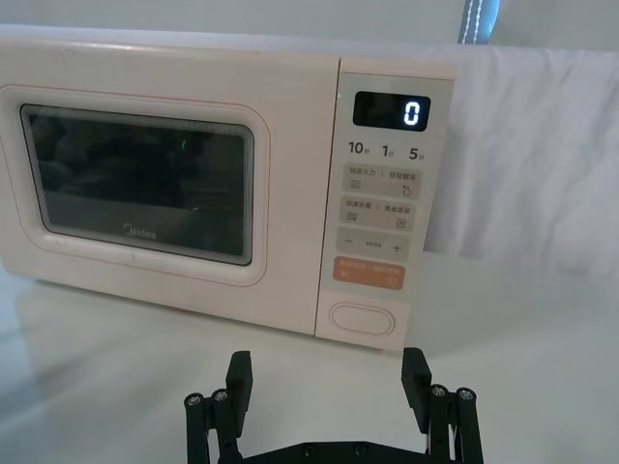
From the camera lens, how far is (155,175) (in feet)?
1.099

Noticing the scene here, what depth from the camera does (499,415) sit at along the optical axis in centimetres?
30.3

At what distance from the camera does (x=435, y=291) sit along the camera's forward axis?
47.5cm

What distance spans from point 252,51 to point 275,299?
20.7 cm

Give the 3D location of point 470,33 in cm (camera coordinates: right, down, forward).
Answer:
(30.9, -38.5, 72.1)

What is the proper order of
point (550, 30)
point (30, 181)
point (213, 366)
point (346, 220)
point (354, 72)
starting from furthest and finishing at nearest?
point (550, 30)
point (30, 181)
point (213, 366)
point (346, 220)
point (354, 72)

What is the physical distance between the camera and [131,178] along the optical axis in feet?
1.118

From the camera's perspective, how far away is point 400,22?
74.0cm

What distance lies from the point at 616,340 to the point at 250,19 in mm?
817

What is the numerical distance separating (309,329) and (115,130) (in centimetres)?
24.4

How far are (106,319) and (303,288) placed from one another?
20.1 centimetres

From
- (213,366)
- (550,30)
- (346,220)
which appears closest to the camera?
(346,220)

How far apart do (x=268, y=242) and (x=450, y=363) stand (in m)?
0.204

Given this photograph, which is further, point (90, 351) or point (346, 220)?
point (90, 351)

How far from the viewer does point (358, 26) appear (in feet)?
2.482

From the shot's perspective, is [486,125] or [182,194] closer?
[182,194]

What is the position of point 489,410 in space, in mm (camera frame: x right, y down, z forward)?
(147, 143, 307)

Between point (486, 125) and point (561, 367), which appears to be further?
point (486, 125)

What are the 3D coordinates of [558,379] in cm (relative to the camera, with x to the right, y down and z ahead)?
(22.9, 13.3, 34.5)

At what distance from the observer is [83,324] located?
363mm

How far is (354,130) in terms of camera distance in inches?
11.01

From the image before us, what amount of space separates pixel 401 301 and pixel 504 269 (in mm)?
308

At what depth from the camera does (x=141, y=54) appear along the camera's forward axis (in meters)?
0.291
